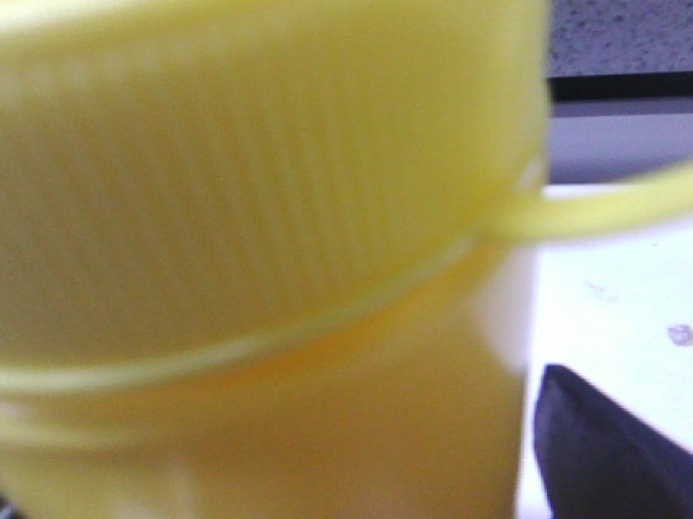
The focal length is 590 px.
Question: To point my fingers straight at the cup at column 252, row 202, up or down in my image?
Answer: up

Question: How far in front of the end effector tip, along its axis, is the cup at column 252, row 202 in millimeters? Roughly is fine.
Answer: 58 mm

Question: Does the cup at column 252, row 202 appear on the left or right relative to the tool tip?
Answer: left

